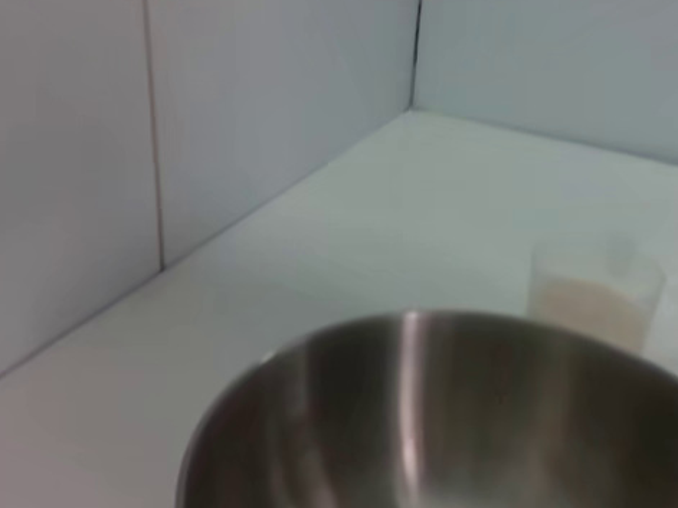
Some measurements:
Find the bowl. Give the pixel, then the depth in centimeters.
(491, 462), 41.3 centimetres
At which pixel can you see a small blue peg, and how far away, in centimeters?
The camera can't see the small blue peg from here.
